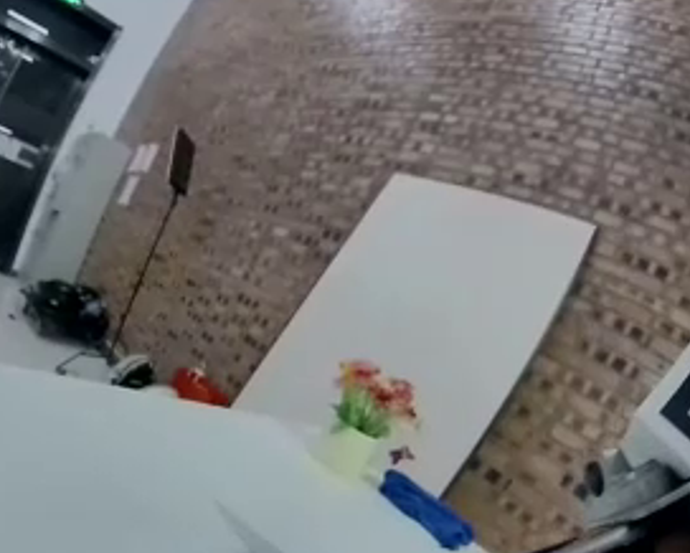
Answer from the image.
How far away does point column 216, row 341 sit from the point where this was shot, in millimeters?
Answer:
2116 millimeters.
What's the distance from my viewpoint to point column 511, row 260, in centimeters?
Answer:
140.7 centimeters.
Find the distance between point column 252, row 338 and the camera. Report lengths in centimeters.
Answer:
199.0 centimeters.
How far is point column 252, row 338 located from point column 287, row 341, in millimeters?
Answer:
511 millimeters.
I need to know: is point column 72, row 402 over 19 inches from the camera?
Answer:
No.
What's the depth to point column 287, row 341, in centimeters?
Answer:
155.3 centimeters.
